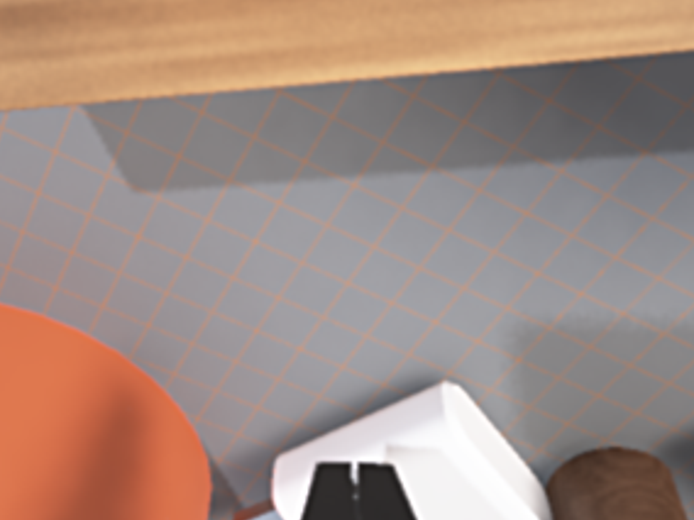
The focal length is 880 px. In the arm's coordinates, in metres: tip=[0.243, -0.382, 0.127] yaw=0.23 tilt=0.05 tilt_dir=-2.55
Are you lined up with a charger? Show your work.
Charger: at (438, 472)
Where the gripper would land: (353, 292)
Error right in the picture ≈ 0.017 m
Error up in the picture ≈ -0.031 m
Picture right, in the arm's axes = (cos(yaw), sin(yaw)) = (cos(0.23), sin(0.23)) = (0.974, 0.228)
Picture up, in the arm's axes = (-sin(yaw), cos(yaw)) = (-0.228, 0.974)
Move = error right × picture right + error up × picture up = 0.017 × (0.974, 0.228) + (-0.031) × (-0.228, 0.974) = (0.024, -0.026) m
New position = tip + move = (0.243, -0.382) + (0.024, -0.026) = (0.267, -0.408) m
Length of the move = √(0.024² + (-0.026)²) = 0.035 m
Lined up (within 0.02 m)? 0.035 ≥ 0.02, so no
